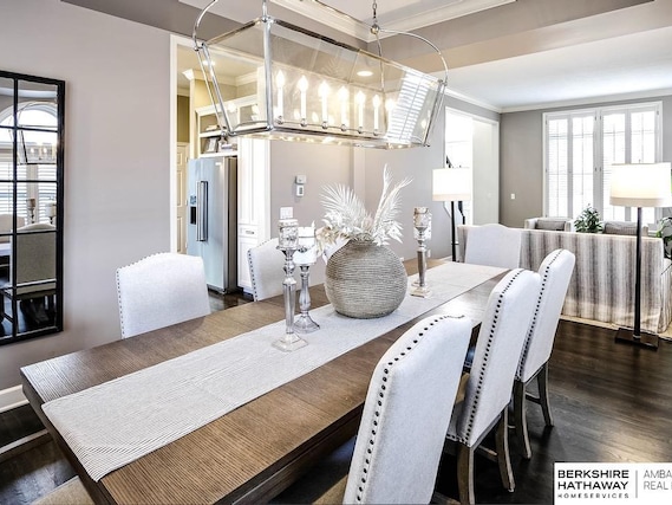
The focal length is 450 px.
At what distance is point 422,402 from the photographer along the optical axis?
3.09 ft

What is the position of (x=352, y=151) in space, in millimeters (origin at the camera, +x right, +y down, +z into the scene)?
(184, -1114, 4937)

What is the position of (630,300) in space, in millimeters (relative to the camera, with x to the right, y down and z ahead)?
(2585, 426, 3901)

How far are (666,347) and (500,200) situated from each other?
18.4ft

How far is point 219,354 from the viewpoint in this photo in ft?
5.03

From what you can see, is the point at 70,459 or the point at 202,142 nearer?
the point at 70,459

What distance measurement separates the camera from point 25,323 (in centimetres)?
266

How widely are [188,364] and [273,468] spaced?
0.63 m

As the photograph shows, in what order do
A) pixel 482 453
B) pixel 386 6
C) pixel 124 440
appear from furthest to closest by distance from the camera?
pixel 386 6 → pixel 482 453 → pixel 124 440

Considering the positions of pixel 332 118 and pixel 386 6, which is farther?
pixel 386 6

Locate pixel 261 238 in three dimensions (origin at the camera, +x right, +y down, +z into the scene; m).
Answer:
(-0.78, -0.15, 4.66)

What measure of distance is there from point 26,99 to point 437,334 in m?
2.75

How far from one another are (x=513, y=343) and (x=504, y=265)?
79.1 inches

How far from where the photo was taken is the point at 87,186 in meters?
2.82

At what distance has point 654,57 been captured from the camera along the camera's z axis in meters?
5.28

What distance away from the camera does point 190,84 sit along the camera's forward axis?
5.76m

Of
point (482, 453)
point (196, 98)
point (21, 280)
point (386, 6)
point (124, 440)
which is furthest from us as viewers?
point (196, 98)

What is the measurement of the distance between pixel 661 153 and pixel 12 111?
840 centimetres

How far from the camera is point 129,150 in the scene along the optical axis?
3.00m

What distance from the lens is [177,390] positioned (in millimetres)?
1267

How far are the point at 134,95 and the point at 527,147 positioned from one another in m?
7.35

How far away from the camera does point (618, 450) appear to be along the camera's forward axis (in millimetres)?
2139
